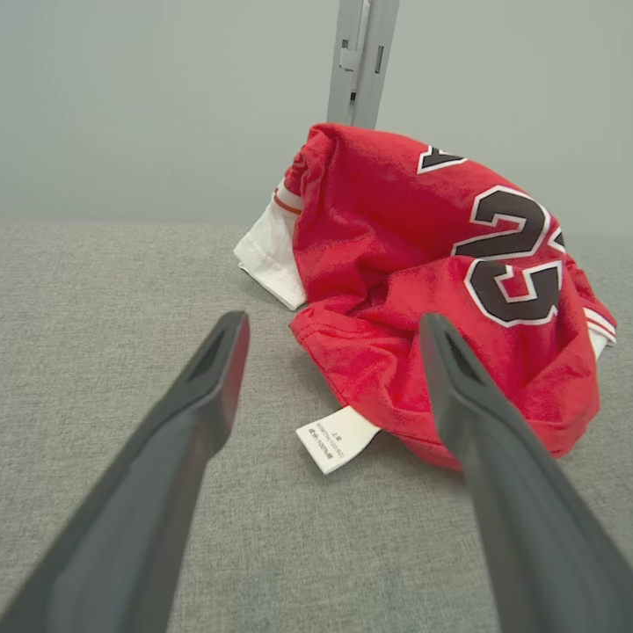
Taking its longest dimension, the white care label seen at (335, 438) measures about 3.1 centimeters.
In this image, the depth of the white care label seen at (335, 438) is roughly 19.5 centimeters.
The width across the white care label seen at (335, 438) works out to 2.2 centimeters.
